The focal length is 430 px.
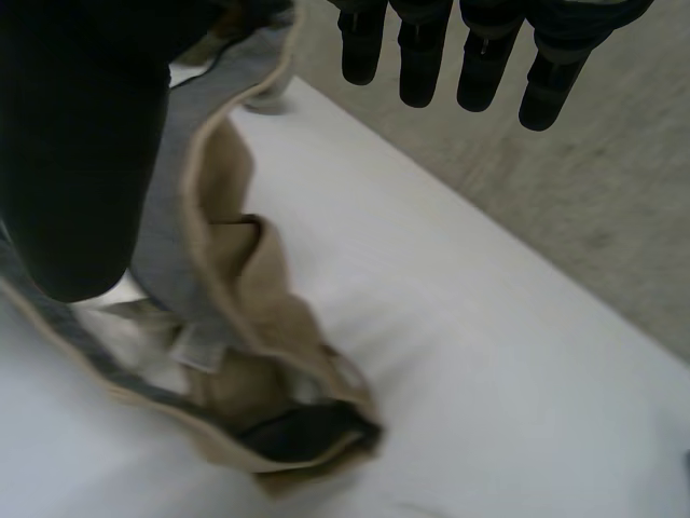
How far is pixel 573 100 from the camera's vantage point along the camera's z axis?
587 mm

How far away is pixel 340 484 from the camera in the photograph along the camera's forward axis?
24.3cm

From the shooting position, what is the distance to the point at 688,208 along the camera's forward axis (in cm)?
53.7

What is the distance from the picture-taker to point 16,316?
24.1cm

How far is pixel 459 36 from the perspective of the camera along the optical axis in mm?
659
